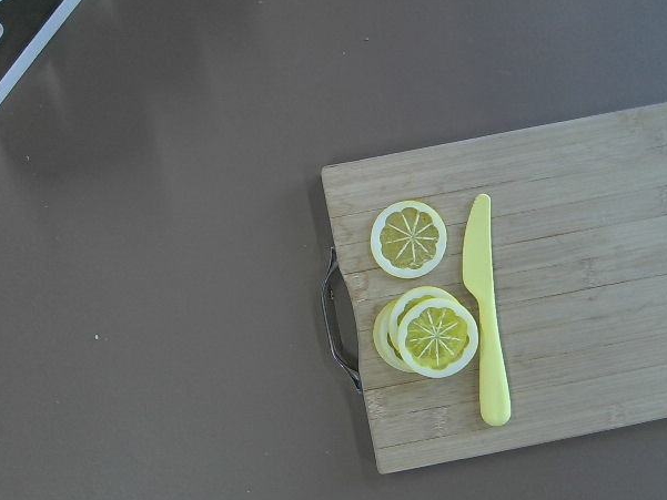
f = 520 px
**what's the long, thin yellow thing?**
a knife, it looks like plastic

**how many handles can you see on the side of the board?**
just one

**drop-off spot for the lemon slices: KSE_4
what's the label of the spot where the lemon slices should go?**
KSE_4

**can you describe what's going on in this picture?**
a wooden cutting board with a metal handle sits on a plain grey-brown surface. on it there are some lemon slices, a few stacked and one on its own, next to a yellow knife. a bit of a dark object with a light edge pokes in at the top left corner.

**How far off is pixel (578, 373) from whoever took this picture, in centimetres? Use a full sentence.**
Along the camera's viewing axis, pixel (578, 373) is 39.1 cm out.

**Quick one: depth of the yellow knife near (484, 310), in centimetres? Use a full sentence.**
The yellow knife near (484, 310) sits 38.7 cm from the camera.

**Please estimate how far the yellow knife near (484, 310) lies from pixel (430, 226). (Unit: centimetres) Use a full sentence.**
The Euclidean distance from the yellow knife near (484, 310) to pixel (430, 226) measures 7.5 cm.

